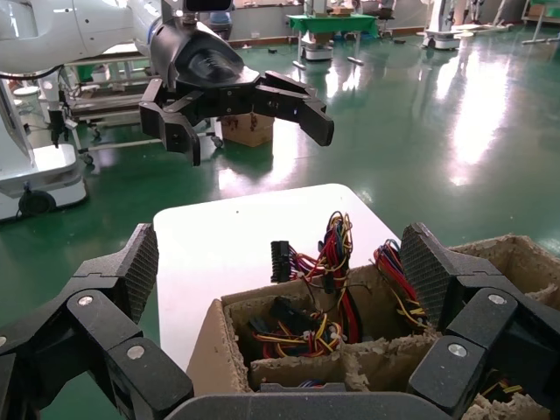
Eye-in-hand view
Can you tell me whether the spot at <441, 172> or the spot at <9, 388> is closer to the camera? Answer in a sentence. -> Weighing the spot at <441, 172> against the spot at <9, 388> for camera distance, the nearer is the spot at <9, 388>.
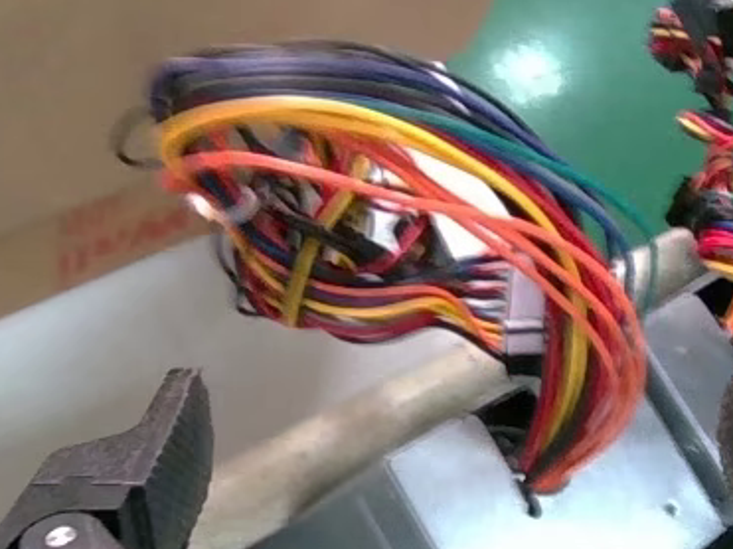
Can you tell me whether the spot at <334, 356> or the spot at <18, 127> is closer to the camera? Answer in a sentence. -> Weighing the spot at <334, 356> against the spot at <18, 127> for camera distance, the nearer is the spot at <18, 127>.
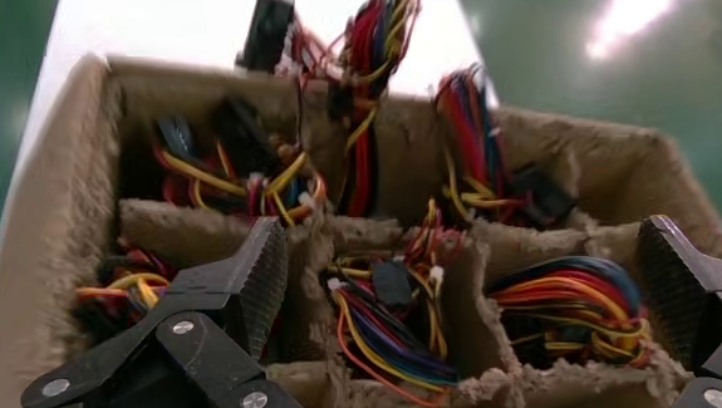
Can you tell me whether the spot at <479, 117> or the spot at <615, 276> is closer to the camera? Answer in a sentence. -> Weighing the spot at <479, 117> against the spot at <615, 276> for camera distance, the nearer is the spot at <615, 276>.
